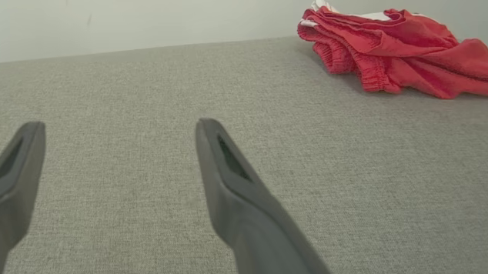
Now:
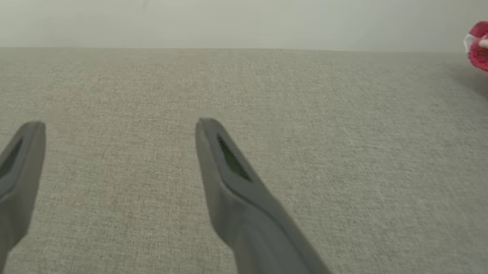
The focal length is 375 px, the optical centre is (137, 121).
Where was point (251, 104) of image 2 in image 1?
[157, 79]
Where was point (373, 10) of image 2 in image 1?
[258, 9]
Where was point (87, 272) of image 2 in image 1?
[53, 174]
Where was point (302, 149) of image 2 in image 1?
[184, 99]
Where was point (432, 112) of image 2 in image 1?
[272, 70]
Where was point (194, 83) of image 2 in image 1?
[120, 71]
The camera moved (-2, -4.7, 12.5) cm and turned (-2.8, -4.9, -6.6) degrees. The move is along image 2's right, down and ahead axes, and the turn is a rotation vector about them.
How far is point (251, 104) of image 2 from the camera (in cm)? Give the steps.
In image 1: (157, 79)
Lens distortion: small
Without the rotation = (157, 79) rotated by (2.8, 4.9, 6.6) degrees = (195, 64)
Disparity in x = 195 - 251 = -56 px
Pixels from centre = 195 - 137 = 58 px
Depth = (focal length · move right - pixels from centre · move ahead) / disparity = (375 · (-2) - 58 · 12.5) / (-56) = (-750 - 725) / (-56) = -1475 / (-56) = 26.3 cm
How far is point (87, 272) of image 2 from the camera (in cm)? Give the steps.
In image 1: (53, 174)
Lens distortion: small
Without the rotation = (53, 174) rotated by (2.8, 4.9, 6.6) degrees = (82, 147)
Disparity in y = 147 - 272 = -125 px
Pixels from centre = 147 - 121 = 26 px
Depth = (focal length · move down - pixels from centre · move ahead) / disparity = (375 · (-4.7) - 26 · 12.5) / (-125) = (-1762.5 - 325) / (-125) = -2087.5 / (-125) = 16.7 cm
